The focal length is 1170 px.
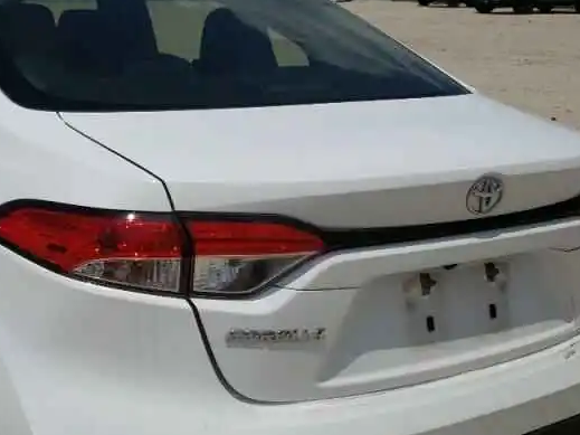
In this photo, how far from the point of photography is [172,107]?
263 cm

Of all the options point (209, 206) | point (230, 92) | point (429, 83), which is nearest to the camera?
point (209, 206)

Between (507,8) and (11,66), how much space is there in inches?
1459

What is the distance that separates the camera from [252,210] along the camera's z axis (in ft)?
7.47

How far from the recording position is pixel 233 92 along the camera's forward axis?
282cm

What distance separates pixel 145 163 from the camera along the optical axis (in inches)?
89.8

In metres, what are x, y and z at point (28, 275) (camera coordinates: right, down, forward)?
(-0.52, 0.11, 2.27)

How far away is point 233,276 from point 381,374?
1.39 ft

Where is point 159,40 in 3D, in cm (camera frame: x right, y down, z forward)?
(-35, -47, 316)

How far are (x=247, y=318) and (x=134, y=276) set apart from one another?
0.76 feet

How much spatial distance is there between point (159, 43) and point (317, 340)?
44.2 inches

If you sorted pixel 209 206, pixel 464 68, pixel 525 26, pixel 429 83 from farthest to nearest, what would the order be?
pixel 525 26, pixel 464 68, pixel 429 83, pixel 209 206

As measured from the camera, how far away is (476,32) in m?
27.7

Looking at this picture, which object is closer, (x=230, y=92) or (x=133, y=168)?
(x=133, y=168)

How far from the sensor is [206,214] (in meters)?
2.24

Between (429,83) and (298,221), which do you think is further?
(429,83)

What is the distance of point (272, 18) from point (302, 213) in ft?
4.11

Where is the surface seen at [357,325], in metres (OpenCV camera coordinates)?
(0.13, 0.22, 2.42)

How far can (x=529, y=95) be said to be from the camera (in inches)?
570

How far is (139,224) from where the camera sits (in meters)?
2.21

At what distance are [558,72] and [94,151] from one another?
16367mm

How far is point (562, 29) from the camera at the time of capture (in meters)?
29.8

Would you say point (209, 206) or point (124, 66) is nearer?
point (209, 206)
